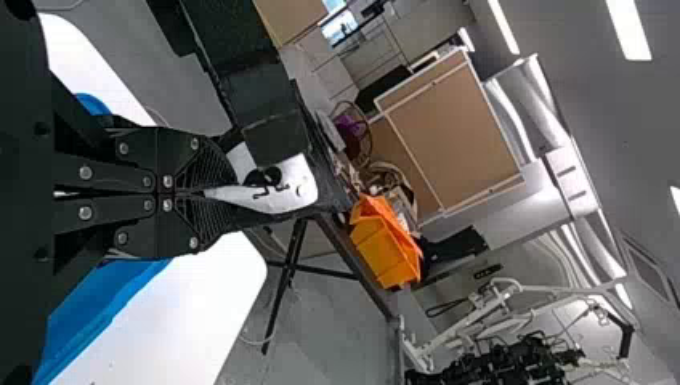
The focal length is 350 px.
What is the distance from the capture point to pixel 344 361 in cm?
235.3

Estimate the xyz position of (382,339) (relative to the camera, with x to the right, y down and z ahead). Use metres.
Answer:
(0.338, 1.332, 3.117)

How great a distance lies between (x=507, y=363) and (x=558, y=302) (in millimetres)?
2267

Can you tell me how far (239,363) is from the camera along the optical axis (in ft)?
5.133

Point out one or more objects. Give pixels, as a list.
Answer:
- packet (292, 186)

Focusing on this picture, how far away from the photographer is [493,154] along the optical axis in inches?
136.97

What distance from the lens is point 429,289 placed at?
4.831 meters

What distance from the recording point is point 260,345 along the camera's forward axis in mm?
1729

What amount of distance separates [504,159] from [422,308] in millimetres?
2305

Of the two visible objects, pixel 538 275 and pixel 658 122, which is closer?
pixel 658 122

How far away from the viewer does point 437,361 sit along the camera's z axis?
372.3 cm

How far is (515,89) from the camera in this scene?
381.8cm

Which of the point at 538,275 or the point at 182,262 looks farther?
the point at 538,275

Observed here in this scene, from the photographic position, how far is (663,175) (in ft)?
9.780

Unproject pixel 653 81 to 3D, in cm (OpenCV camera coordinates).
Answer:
(224.7, -80.2, 251.5)

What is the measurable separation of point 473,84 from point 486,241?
7.793 ft

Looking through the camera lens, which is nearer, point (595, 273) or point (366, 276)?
point (366, 276)

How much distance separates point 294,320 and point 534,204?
3.779m
